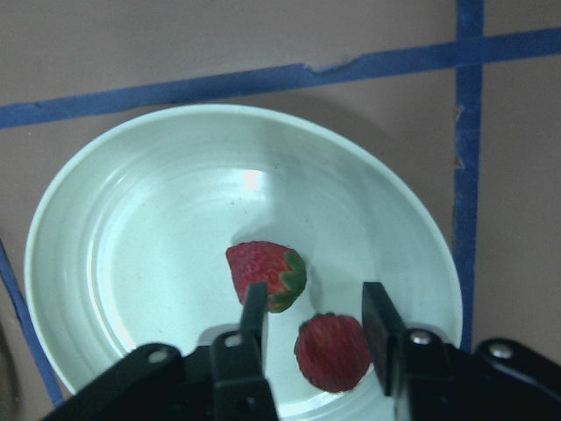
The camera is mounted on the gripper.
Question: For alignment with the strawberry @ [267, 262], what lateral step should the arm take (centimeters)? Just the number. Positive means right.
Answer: -2.0

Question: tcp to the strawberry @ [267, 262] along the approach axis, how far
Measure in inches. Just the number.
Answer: 0.5

